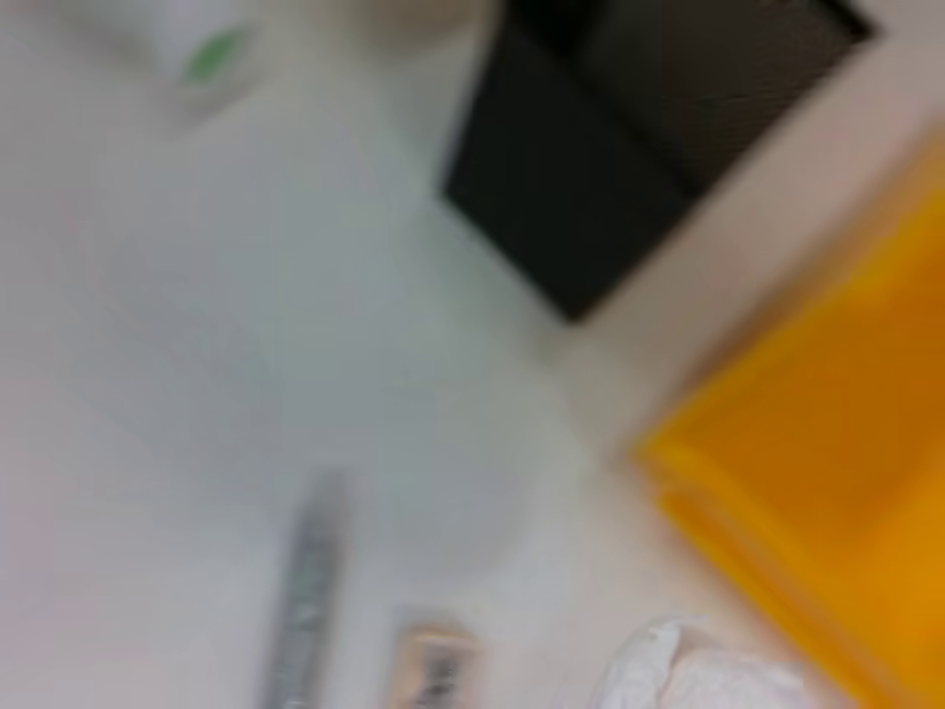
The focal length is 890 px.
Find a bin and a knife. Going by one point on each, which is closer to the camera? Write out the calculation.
Bin: pixel (827, 489), depth ≈ 31.9 cm
Knife: pixel (303, 593), depth ≈ 27.9 cm
Comparison: 27.9 < 31.9
Closer: knife
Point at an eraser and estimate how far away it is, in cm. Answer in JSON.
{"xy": [436, 666], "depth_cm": 28.0}
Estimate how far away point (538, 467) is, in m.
0.304
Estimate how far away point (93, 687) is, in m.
0.261
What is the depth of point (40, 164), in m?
0.299
